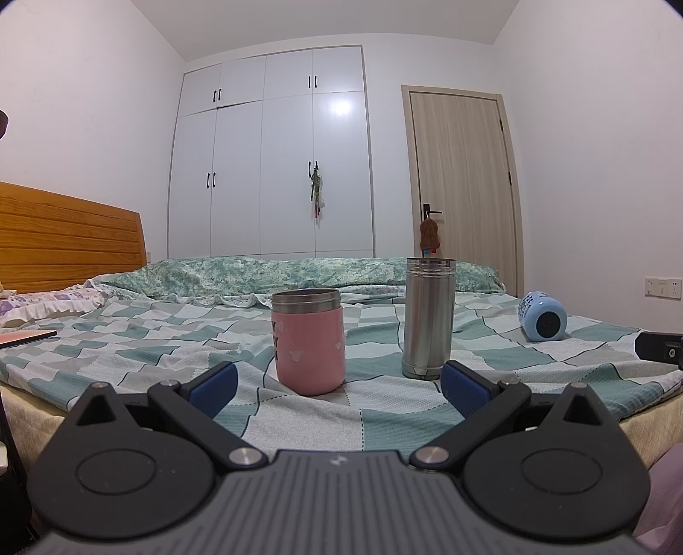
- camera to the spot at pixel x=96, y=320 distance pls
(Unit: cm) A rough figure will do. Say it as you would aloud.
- seventy-nine centimetres
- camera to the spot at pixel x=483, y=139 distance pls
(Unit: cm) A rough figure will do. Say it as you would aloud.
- two hundred twenty-eight centimetres
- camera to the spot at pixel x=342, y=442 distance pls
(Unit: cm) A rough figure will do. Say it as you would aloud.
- twenty-three centimetres
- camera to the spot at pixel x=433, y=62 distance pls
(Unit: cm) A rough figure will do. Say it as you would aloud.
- two hundred twenty-six centimetres
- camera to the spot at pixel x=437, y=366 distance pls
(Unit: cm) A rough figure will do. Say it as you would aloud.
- thirty-seven centimetres
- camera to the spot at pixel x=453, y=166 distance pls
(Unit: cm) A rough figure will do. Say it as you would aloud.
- two hundred thirty-one centimetres
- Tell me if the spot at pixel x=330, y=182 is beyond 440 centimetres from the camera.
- no
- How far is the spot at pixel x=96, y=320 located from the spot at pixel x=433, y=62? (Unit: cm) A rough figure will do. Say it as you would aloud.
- three hundred two centimetres
